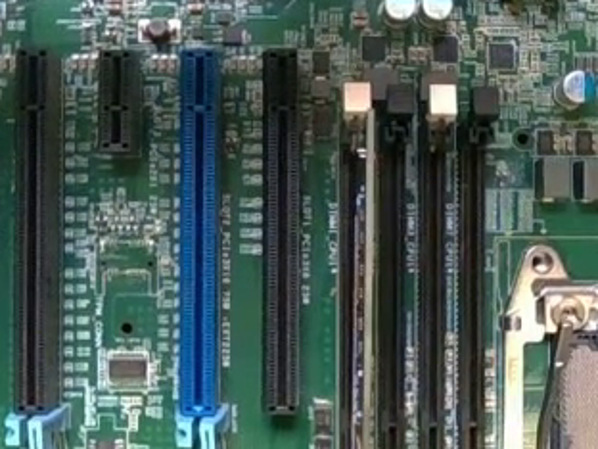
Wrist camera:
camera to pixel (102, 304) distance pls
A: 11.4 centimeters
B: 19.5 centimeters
B: 19.5 centimeters
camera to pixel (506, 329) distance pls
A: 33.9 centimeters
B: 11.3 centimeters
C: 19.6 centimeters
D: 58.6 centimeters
C: 19.6 centimeters
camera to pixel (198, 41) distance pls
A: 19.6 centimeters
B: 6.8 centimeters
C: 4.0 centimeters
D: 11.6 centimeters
A: 19.6 centimeters
